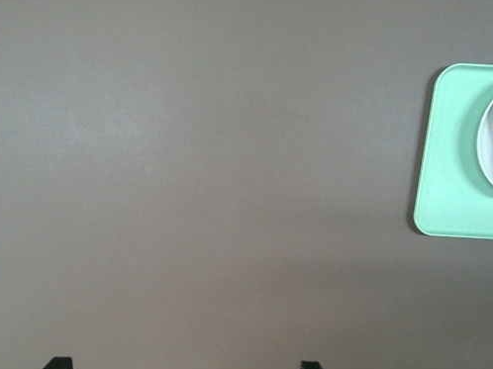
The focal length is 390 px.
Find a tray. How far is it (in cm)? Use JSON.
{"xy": [457, 204], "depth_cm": 61.4}
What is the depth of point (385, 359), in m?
0.677
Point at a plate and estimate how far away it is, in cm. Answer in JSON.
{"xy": [490, 144], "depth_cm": 58.9}
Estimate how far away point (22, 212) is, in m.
0.644
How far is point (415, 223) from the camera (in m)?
0.627
